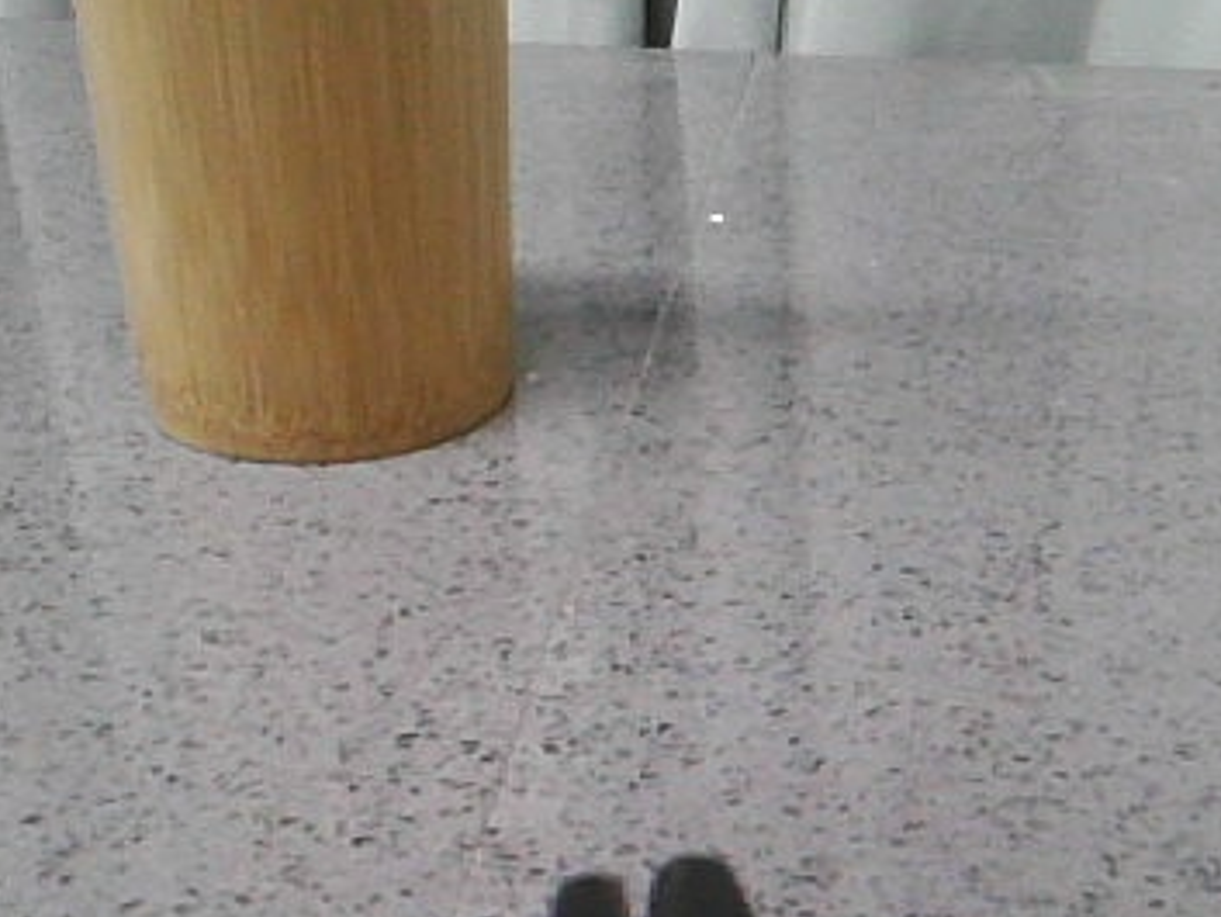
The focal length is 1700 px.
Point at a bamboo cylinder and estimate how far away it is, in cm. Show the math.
Position in the image: (285, 88)
Edges: (91, 106), (509, 94)
Span in the image = sqrt((509 - 91)^2 + (106 - 94)^2) = 418 px
Physical span ≈ 7.8 cm
Distance = focal length * physical span / span in the image = 1700 * 7.8 / 418 = 31.7 cm
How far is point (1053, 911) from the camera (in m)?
0.225
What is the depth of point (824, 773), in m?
0.251
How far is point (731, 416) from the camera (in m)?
0.361
